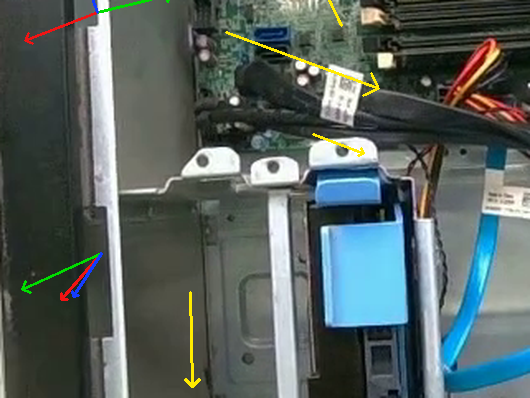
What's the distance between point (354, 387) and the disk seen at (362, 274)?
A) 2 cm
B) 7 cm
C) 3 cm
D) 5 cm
C
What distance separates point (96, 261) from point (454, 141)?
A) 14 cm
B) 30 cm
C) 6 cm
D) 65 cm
A
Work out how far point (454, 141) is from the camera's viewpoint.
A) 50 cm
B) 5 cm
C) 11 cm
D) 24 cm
D
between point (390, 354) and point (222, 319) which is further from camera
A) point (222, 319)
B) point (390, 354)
A
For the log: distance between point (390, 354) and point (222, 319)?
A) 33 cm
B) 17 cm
B
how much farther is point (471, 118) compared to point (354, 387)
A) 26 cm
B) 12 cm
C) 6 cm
C
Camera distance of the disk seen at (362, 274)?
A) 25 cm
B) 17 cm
B
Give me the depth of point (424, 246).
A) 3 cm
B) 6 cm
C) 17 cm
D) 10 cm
C
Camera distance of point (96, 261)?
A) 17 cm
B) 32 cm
A
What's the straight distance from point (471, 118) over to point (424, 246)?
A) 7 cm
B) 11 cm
A
